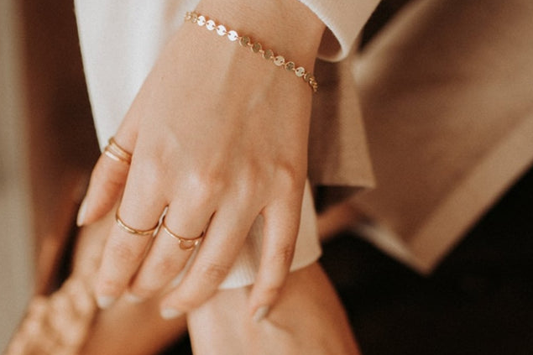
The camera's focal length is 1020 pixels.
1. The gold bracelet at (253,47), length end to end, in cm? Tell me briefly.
About 6.2 cm.
